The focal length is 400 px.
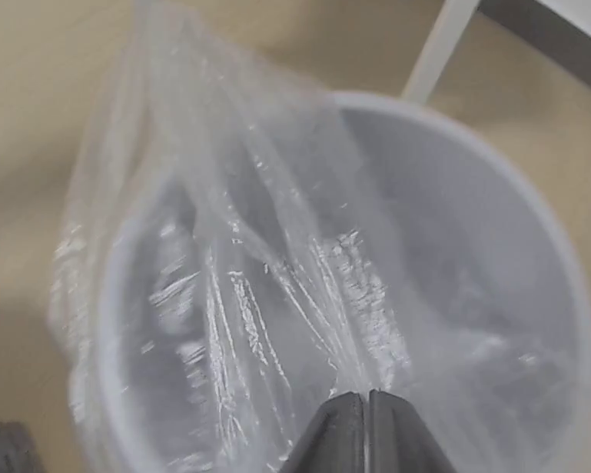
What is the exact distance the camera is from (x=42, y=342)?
1.174 ft

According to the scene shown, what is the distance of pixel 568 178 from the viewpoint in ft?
1.711

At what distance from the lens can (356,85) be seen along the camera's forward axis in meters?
0.544

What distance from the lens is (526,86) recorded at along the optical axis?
0.602 metres

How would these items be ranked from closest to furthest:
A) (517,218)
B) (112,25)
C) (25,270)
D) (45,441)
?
(517,218), (45,441), (25,270), (112,25)

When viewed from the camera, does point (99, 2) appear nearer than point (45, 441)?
No

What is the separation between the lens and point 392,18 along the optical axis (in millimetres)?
631

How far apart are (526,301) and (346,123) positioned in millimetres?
142

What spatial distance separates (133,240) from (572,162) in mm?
648

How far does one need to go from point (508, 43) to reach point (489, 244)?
2.155 feet

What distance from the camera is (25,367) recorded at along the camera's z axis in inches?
13.60

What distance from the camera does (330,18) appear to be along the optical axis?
608mm

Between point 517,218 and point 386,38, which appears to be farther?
point 386,38

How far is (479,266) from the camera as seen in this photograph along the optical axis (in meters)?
0.223

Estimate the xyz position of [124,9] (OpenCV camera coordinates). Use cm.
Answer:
(-29.0, -35.6, 56.6)

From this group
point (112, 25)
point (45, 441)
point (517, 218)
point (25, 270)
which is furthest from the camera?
point (112, 25)

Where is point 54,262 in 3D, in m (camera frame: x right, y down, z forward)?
(-0.253, 0.031, 0.393)

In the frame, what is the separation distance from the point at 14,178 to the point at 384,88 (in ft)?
1.666

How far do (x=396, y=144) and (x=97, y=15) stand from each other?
589mm

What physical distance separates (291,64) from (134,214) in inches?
18.35

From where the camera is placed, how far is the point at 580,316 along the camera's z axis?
163 mm

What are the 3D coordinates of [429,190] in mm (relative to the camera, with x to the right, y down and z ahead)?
(80, -27, 225)
